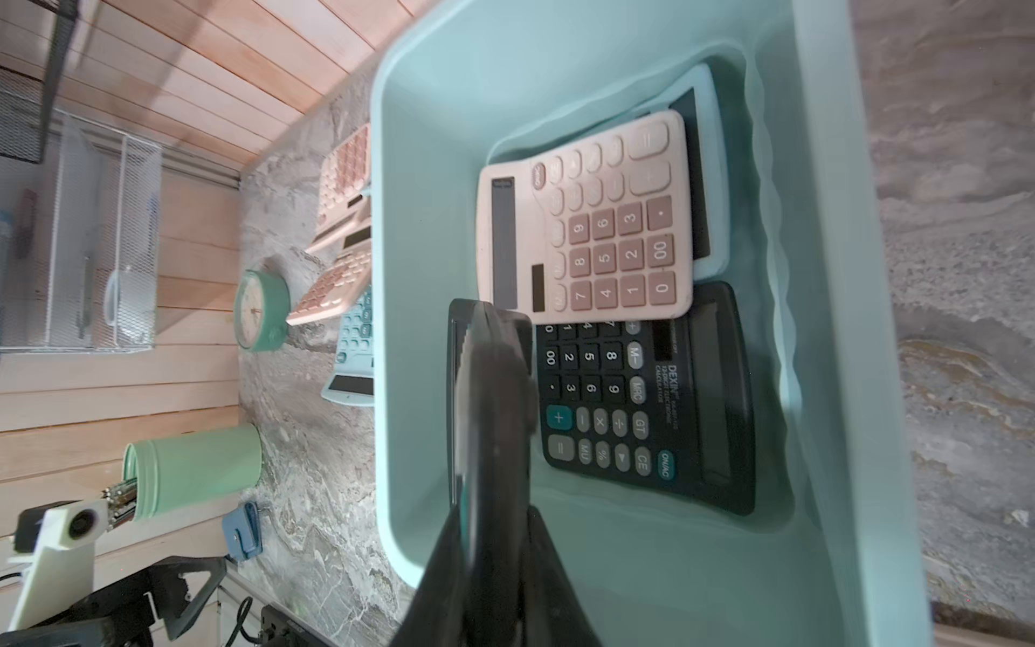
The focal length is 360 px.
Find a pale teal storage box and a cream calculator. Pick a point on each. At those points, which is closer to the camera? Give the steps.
Pale teal storage box: at (821, 313), depth: about 11.0 cm
Cream calculator: at (584, 212), depth: about 24.2 cm
Depths: 11.0 < 24.2
Closer to the camera: pale teal storage box
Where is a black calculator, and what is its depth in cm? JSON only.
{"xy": [644, 389], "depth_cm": 22.6}
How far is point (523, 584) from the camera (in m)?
0.067
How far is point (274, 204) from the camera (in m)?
0.645
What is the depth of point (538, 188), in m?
0.262
